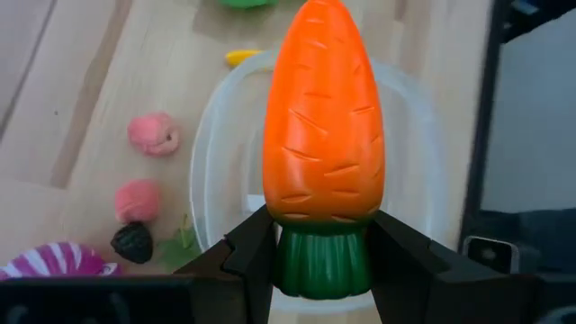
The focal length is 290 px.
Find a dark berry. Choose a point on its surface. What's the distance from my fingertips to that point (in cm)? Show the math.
Where the fingertips would meet: pixel (317, 215), depth ≈ 11.0 cm
Dark berry: pixel (132, 243), depth ≈ 18.4 cm
Forward = object depth − fingertip depth = 18.4 − 11.0 = 7.4 cm
Right of the fingertips ≈ -11.0 cm
Down from the fingertips ≈ 3.1 cm
Distance = √(forward² + right² + down²) = √(7.4² + (-11.0)² + 3.1²) = 13.6 cm
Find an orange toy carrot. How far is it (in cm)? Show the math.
Position in the image: (322, 129)
Edges: (264, 149), (383, 149)
Span in pixels = 383 − 264 = 119 px
Real span ≈ 3.4 cm
Distance from the camera = focal length × real span ÷ span in pixels = 290 × 3.4 ÷ 119 = 8.3 cm
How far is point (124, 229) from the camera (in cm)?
18.7
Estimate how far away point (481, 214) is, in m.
0.28
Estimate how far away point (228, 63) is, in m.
0.23
